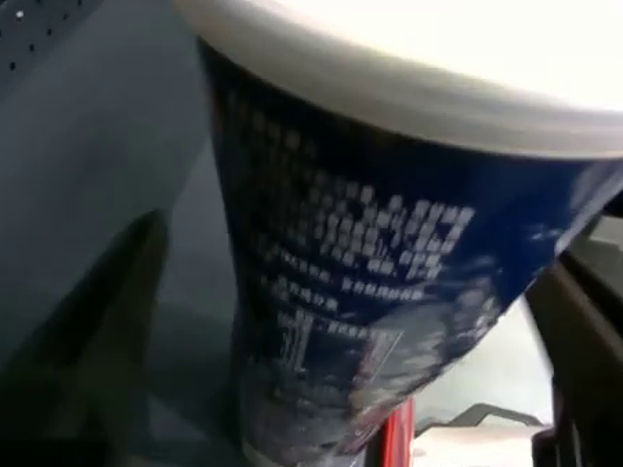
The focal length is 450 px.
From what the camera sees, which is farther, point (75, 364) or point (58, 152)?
point (58, 152)

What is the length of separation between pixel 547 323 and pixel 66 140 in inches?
12.60

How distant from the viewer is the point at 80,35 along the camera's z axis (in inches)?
15.72

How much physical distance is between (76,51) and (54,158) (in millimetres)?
131

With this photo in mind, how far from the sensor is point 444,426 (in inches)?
38.51

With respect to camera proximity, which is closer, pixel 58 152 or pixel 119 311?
pixel 119 311

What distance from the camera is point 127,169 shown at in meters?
0.304

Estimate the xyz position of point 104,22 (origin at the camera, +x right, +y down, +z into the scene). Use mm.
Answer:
(-190, -192, 416)

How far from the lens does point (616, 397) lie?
8.4 cm

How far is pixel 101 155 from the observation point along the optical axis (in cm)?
30.9

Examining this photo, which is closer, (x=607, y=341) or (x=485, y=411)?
(x=607, y=341)

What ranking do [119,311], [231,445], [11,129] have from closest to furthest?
[119,311]
[231,445]
[11,129]

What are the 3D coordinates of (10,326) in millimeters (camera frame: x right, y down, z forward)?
(-155, 48, 228)

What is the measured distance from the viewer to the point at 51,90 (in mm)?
348

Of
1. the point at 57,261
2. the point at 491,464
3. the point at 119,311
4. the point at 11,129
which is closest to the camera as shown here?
the point at 119,311

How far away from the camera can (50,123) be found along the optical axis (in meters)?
0.324

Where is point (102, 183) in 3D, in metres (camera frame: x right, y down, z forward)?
(-0.136, -0.032, 0.294)

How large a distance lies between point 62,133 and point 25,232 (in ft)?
0.295

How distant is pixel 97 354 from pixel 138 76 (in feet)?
1.113

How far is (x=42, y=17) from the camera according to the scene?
369 millimetres

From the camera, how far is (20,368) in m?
0.075

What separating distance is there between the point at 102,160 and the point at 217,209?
9.0 cm

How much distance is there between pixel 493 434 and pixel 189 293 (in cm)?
97.6
